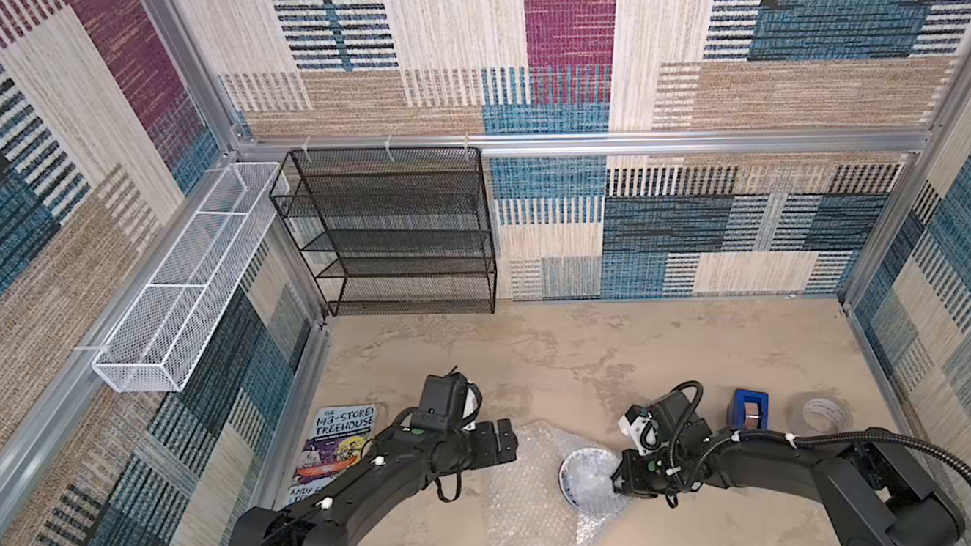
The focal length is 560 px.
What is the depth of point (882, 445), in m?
0.533
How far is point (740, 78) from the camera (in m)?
0.894
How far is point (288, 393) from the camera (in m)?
1.144
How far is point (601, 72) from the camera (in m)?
0.881
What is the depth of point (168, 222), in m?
0.804
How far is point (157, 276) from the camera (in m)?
0.736
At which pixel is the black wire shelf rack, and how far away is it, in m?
(380, 230), 1.121 m
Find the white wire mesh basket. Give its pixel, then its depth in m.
(160, 340), 0.719 m
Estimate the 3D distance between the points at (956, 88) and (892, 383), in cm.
54.3
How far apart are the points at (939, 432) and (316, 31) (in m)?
1.220
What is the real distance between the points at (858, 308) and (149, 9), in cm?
137.8
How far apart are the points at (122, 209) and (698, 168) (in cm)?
89.4
